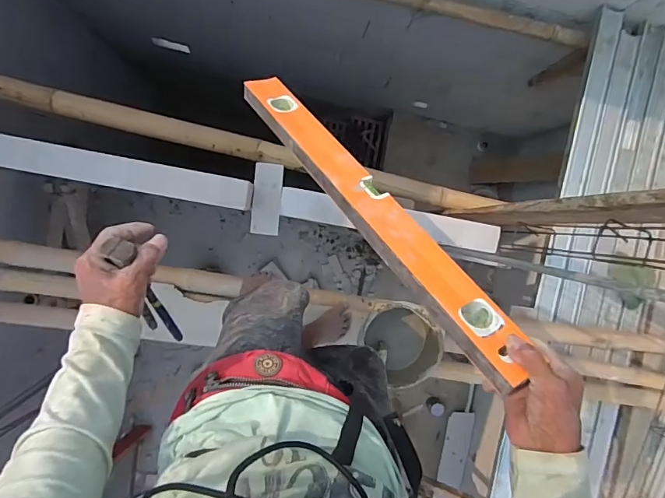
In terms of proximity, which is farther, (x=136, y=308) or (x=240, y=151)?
(x=240, y=151)

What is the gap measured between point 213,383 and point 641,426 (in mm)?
1767

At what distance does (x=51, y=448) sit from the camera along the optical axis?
0.371 meters

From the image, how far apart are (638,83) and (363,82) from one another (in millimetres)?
1615

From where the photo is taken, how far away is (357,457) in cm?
44.3

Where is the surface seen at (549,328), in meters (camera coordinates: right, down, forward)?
(0.711, 0.262, 1.396)

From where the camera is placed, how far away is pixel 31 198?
82.66 inches

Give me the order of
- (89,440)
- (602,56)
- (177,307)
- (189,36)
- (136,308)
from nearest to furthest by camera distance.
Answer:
(89,440) < (136,308) < (177,307) < (602,56) < (189,36)

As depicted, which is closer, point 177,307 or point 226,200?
point 226,200

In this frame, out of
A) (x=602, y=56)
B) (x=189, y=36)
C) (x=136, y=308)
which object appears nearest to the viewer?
(x=136, y=308)

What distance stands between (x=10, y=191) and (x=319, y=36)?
67.61 inches

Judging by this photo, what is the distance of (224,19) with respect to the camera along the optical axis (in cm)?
222.1

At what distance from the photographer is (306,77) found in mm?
2656

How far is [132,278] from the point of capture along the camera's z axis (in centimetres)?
43.5

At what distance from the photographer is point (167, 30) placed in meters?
2.249

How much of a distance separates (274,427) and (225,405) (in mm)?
63

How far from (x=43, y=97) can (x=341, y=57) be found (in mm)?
1694

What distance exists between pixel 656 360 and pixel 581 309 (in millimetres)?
360

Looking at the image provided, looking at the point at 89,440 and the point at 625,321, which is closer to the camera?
the point at 89,440

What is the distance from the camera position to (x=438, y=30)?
2.416 m

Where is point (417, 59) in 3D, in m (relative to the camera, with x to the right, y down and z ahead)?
(0.508, -1.126, 2.603)

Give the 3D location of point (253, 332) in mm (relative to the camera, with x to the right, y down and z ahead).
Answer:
(-123, 130, 671)

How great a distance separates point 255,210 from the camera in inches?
49.17
